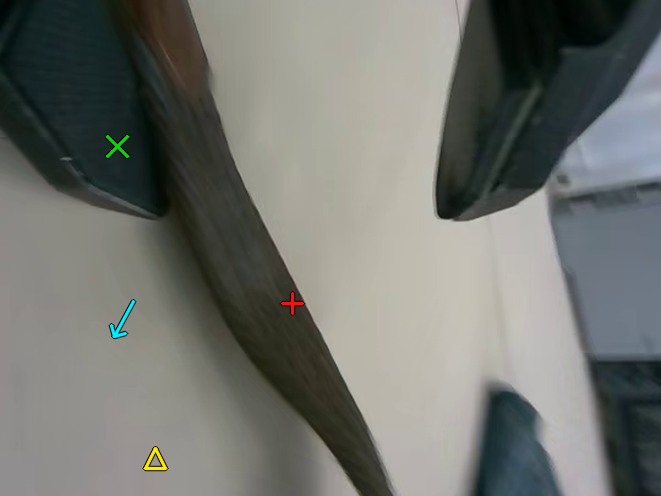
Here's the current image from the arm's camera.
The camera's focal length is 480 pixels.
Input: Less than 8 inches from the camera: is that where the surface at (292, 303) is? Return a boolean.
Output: true
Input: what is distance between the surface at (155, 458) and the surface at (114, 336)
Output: ~0.9 inches
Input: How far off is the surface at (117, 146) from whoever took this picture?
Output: ~2.9 inches
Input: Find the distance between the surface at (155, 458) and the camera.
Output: ~3.4 inches
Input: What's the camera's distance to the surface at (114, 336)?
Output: ~3.4 inches
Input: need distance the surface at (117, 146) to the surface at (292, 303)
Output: ~1.7 inches
